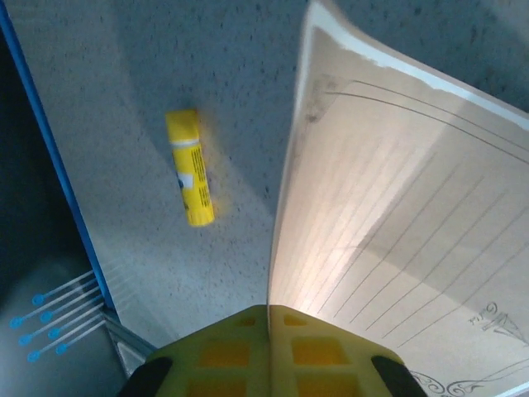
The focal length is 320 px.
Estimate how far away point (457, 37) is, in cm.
14.9
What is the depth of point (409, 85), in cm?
15.5
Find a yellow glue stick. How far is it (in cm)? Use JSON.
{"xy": [183, 121], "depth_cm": 25.9}
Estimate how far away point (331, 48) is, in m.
0.178
